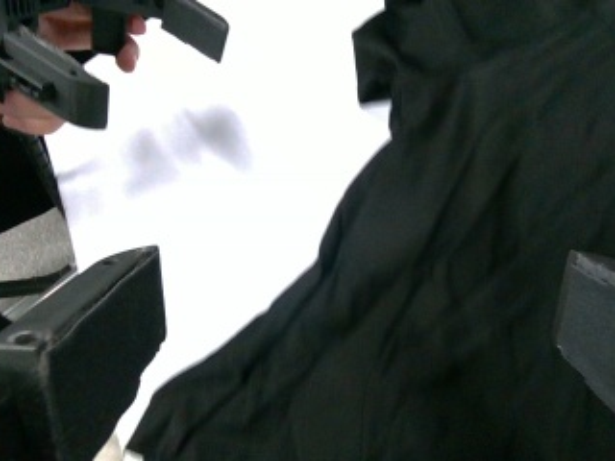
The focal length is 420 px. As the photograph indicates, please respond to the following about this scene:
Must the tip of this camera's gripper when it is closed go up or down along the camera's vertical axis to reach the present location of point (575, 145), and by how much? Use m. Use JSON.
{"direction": "up", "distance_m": 0.046}

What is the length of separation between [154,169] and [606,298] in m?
0.297

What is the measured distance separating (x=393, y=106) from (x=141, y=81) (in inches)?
10.34

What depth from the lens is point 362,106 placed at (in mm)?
261

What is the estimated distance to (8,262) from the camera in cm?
137.8

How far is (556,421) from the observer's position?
0.140 metres

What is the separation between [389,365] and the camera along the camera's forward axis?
0.570 feet

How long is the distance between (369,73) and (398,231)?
121mm

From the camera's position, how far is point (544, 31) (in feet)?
0.755

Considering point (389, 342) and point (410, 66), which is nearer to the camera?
point (389, 342)

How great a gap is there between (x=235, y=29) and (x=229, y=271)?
250mm

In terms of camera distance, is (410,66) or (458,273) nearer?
(458,273)

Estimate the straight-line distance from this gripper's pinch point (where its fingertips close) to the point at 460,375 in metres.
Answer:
0.085

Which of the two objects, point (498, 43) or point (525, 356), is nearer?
point (525, 356)

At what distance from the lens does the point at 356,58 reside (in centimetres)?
28.2

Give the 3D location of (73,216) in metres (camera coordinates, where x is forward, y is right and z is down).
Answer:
(0.320, -0.177, -0.011)

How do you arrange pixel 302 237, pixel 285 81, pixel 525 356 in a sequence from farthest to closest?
pixel 285 81 > pixel 302 237 > pixel 525 356

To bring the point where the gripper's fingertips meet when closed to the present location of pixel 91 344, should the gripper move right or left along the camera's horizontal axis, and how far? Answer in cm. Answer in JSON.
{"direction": "left", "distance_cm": 4.5}

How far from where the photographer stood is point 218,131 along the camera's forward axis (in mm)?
307

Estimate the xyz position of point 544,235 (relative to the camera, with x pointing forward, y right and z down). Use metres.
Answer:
(0.176, 0.102, 0.002)

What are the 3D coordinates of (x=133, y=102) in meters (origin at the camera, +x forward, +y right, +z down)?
(0.378, -0.156, -0.115)

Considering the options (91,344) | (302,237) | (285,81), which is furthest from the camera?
(285,81)

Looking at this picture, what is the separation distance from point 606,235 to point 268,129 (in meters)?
0.203

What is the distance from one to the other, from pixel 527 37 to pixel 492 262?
14.3cm

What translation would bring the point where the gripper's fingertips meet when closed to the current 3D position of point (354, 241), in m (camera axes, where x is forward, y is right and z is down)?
(0.098, 0.012, -0.001)

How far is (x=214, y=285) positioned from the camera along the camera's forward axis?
9.21 inches

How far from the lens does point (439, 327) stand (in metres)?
0.174
